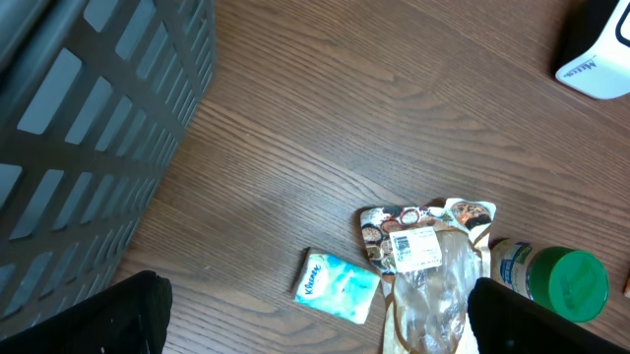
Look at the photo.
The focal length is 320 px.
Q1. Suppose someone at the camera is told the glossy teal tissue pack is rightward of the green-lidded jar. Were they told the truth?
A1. no

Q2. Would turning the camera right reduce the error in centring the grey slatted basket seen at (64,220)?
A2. no

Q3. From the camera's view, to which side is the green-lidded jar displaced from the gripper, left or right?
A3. right

